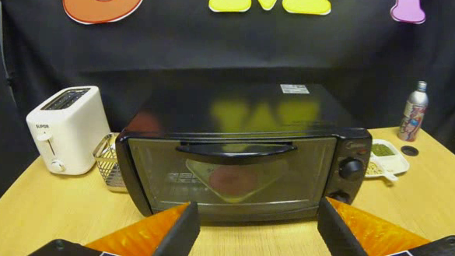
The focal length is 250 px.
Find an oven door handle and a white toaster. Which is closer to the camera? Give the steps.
Oven door handle: pixel (217, 152), depth ≈ 25.4 cm
White toaster: pixel (68, 121), depth ≈ 35.9 cm
Comparison: 25.4 < 35.9
Closer to the camera: oven door handle
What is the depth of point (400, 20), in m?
0.676
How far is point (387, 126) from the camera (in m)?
0.806
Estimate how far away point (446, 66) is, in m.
0.759
